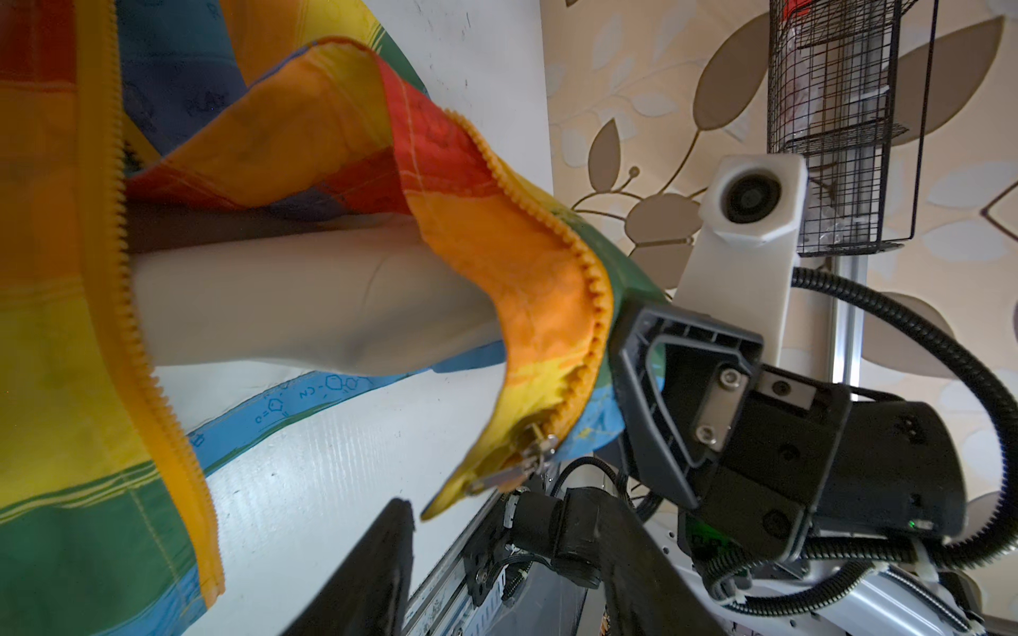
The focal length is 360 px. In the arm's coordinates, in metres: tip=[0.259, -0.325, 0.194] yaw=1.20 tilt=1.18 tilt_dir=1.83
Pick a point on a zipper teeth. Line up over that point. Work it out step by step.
Zipper teeth: pixel (570, 407)
Going straight down, the gripper lands at: (182, 450)
Error right in the image ≈ -0.002 m
Error up in the image ≈ 0.029 m
Image right, in the arm's axes = (cos(yaw), sin(yaw)) = (cos(1.20), sin(1.20)) = (0.362, 0.932)
Image up, in the arm's axes = (-sin(yaw), cos(yaw)) = (-0.932, 0.362)
Move = error right × image right + error up × image up = -0.002 × (0.362, 0.932) + 0.029 × (-0.932, 0.362) = (-0.028, 0.009) m
Target = tip + move = (0.259, -0.325) + (-0.028, 0.009) = (0.231, -0.316) m
Length of the move = √((-0.028)² + 0.009²) = 0.029 m
Already lined up (within 0.02 m)? 0.029 ≥ 0.02, so no
